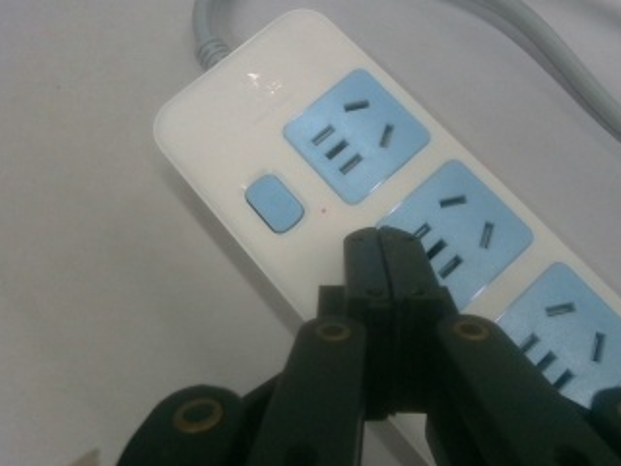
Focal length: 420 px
Prompt: Measure how much further back point (78, 197) is relative to the strip located at (222, 107).
Response: 1.2 inches.

Prompt: Range to point (559, 313)?
Response: Somewhere near 4.4 inches.

Prompt: Give a pixel on the blue switch button, and its distance along the optical axis in inches.
Response: (276, 202), 5.0 inches

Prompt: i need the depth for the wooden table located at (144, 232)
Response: The camera can't see the wooden table from here.

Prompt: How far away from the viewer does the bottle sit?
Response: The camera can't see the bottle from here.

